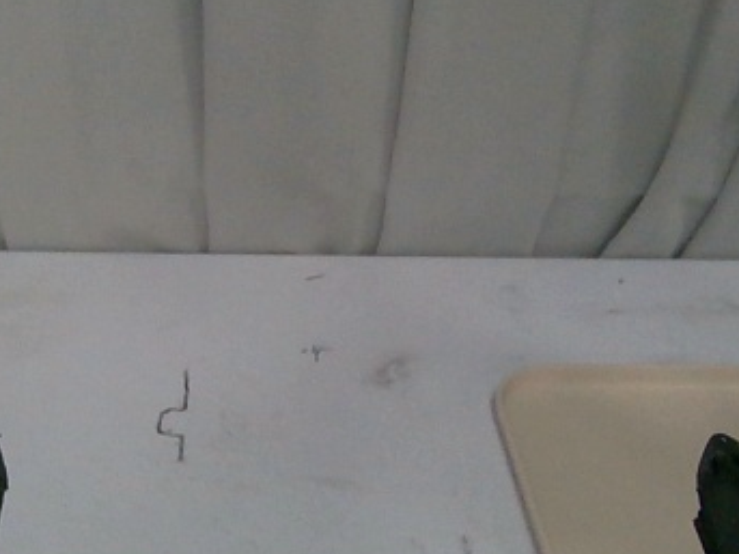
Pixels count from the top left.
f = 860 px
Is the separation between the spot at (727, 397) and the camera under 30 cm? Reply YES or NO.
NO
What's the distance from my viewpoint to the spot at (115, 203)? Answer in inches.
Close to 21.9 in.
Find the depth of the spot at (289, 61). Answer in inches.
I'd estimate 19.7 in.
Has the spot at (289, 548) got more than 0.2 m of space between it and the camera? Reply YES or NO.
YES
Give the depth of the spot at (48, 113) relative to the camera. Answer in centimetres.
It's 50.6 cm away.
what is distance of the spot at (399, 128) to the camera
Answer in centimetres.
About 53.7 cm.
